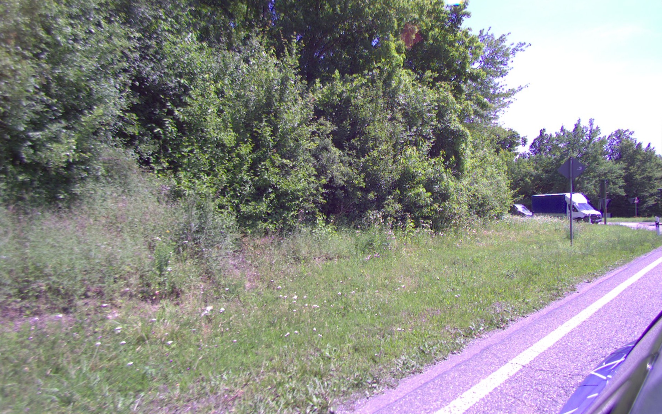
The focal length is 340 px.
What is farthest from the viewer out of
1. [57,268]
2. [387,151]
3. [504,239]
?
[504,239]

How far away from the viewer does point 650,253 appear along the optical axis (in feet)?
33.8

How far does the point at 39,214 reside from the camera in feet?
14.9

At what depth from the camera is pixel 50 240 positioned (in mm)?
4072

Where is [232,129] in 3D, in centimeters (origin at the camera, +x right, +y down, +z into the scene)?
(-206, -156, 752)

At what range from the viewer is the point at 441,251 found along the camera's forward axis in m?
9.15

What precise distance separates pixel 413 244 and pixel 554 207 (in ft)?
117

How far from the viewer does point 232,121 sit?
296 inches

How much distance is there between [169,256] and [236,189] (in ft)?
7.21

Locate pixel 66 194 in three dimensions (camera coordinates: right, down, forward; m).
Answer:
(-3.76, -0.12, 4.95)

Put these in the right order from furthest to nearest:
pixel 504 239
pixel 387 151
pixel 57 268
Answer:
pixel 504 239, pixel 387 151, pixel 57 268

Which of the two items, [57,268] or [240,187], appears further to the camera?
[240,187]

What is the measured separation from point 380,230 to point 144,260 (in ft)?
17.6

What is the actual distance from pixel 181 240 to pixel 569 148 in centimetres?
6737

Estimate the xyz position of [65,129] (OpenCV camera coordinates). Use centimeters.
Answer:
(-409, -110, 537)

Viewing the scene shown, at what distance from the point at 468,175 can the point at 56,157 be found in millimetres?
15545

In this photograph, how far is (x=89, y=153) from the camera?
4.65m

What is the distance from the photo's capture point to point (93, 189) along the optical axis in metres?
5.24

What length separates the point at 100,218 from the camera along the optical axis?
5.08 metres

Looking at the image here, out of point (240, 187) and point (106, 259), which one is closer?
point (106, 259)

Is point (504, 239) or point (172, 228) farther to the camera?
point (504, 239)

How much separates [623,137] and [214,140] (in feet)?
266

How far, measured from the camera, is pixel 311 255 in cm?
709
